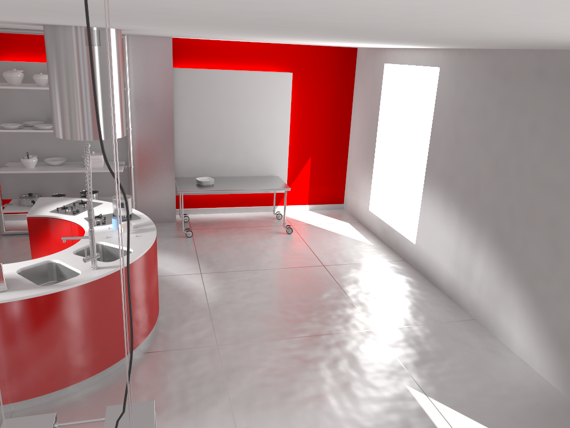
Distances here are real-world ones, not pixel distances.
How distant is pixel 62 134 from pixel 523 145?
4.04 meters

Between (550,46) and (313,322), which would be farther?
(313,322)

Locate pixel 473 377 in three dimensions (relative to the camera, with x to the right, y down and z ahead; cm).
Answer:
(156, 135, 409)

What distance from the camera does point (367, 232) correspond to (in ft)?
24.0

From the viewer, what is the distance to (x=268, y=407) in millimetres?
3624

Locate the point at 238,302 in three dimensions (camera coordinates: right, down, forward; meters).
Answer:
(-0.48, 0.92, 5.10)

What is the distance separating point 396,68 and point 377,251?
2526 mm

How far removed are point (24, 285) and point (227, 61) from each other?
4.75m

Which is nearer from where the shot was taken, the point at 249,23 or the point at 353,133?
the point at 249,23

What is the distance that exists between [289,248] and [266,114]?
206 cm

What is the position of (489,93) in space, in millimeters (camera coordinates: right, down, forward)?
(1934, -1140, 4668)

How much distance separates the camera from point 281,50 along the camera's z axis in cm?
732

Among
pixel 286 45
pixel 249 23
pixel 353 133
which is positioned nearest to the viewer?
pixel 249 23

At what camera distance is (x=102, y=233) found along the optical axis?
436cm

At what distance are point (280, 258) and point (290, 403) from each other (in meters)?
2.70

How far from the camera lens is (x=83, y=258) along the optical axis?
141 inches

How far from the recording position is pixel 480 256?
192 inches

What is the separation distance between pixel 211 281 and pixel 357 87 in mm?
3954

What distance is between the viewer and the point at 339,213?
814 cm

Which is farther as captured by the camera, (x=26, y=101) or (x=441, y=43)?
(x=26, y=101)

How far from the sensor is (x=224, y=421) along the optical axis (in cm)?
347

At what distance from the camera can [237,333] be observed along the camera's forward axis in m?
4.54

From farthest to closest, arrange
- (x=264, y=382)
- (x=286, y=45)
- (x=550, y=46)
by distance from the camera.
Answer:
(x=286, y=45) → (x=264, y=382) → (x=550, y=46)
